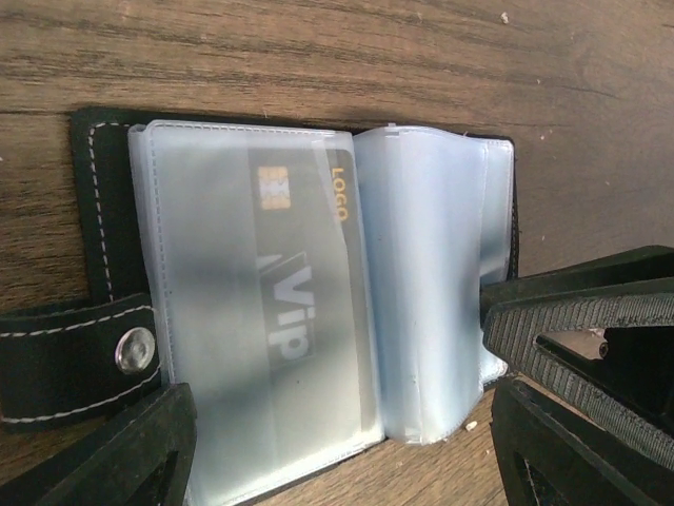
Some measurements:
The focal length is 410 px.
Checking: how far is the open card holder at (x=427, y=274) from my camera right now?
A. 0.13 meters B. 0.28 meters C. 1.24 meters D. 0.59 meters
A

Tell me the distance from the viewpoint to pixel (x=325, y=159).
A. 0.06 meters B. 0.22 meters C. 0.11 meters
C

What's the depth of pixel (x=80, y=408) in this frame?
A. 0.11 meters B. 0.08 meters C. 0.05 meters
B

Tell me the distance from the viewpoint to pixel (x=21, y=274).
A. 0.09 meters B. 0.12 meters
A

From this vantage point, how far off is pixel (x=163, y=109)?
A. 0.10 meters B. 0.05 meters
A

